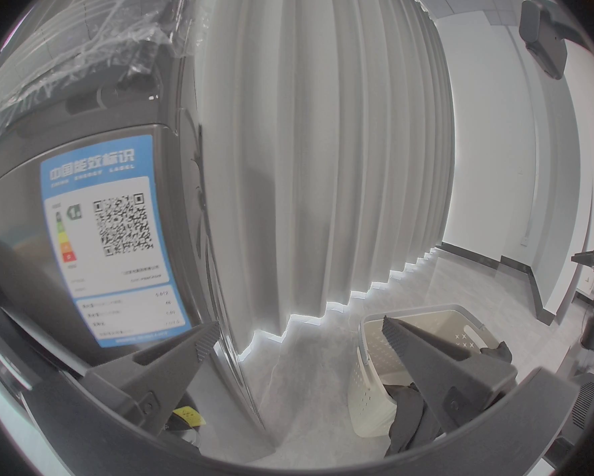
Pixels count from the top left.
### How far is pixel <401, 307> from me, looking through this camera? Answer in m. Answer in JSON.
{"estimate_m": 0.902}

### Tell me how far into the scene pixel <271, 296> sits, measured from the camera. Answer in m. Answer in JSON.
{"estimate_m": 0.667}

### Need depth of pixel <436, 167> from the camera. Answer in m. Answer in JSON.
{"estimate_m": 1.138}

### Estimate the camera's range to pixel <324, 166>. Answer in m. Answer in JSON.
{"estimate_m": 0.611}

